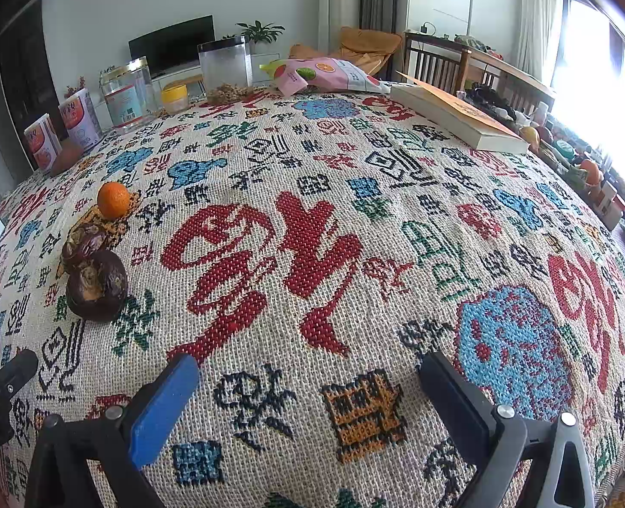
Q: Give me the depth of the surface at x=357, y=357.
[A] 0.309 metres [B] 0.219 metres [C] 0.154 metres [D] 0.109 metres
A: D
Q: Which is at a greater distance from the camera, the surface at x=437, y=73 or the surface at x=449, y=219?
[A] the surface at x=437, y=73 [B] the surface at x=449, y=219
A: A
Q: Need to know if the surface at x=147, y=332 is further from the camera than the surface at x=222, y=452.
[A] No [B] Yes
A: B
